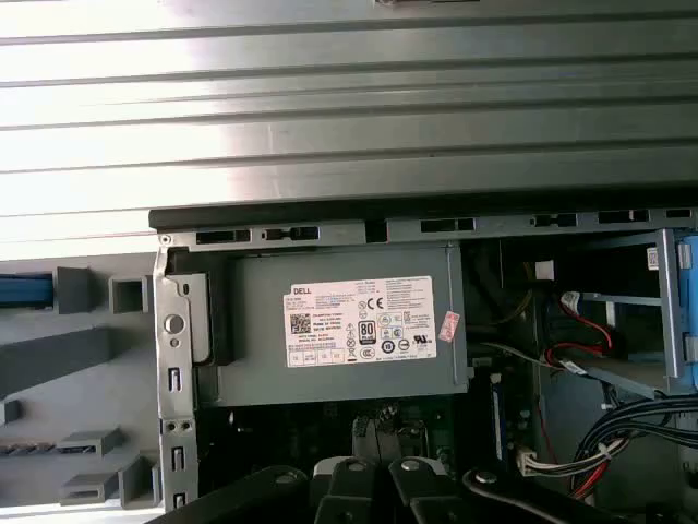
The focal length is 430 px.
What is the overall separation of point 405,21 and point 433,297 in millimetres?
288

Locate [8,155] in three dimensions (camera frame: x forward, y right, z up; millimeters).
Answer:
(377, -301, 98)

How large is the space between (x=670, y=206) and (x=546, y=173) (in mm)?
175

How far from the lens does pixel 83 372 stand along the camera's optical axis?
1.205 ft

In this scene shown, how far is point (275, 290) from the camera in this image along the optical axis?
222 millimetres

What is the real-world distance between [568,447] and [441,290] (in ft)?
0.780

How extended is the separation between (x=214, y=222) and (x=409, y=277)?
4.01 inches

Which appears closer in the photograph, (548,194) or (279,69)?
(548,194)

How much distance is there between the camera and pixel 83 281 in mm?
363

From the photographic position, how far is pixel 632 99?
1.274 ft

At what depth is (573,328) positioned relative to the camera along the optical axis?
0.320 metres

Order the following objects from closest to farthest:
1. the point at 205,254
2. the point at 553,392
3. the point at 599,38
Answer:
the point at 205,254, the point at 553,392, the point at 599,38

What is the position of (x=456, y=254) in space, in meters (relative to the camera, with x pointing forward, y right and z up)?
(0.225, 0.056, 0.006)

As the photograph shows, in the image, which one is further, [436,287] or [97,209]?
[97,209]

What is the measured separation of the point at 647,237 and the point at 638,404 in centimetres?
13.6

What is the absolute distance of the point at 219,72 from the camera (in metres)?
0.382

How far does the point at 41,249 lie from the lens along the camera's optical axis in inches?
14.75

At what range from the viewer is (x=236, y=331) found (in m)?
0.221

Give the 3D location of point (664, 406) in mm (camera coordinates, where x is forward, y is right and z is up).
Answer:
(287, 212, -94)

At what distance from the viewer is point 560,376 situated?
0.364 meters

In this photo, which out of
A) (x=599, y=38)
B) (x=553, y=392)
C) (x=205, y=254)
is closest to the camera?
(x=205, y=254)

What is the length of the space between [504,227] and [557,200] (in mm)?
30

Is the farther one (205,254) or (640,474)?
(640,474)
